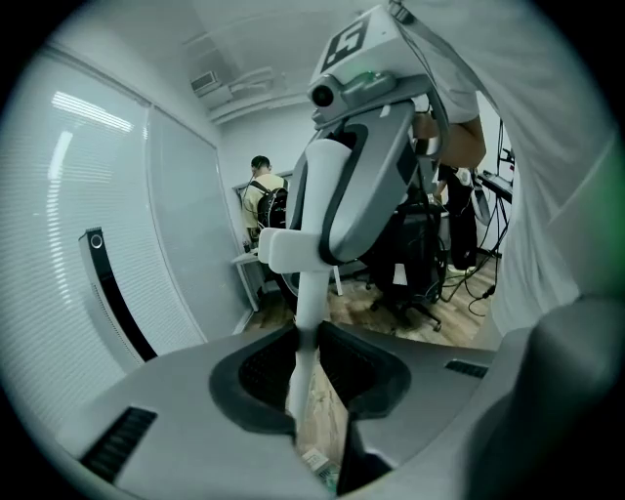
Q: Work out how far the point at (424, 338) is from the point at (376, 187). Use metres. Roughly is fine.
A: 1.36
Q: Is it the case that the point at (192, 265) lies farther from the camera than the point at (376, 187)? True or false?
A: true
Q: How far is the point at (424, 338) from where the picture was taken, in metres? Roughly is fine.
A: 0.86
